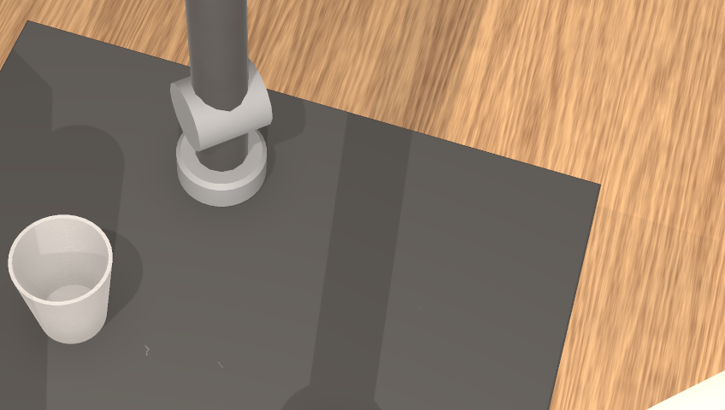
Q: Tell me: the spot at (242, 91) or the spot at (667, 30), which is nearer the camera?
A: It looks like the spot at (242, 91) is nearer.
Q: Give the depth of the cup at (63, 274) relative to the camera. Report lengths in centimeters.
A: About 110.3 centimetres.
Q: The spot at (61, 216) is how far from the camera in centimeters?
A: Somewhere near 104.6 centimetres.
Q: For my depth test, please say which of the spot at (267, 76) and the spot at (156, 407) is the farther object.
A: Looks like the spot at (267, 76).
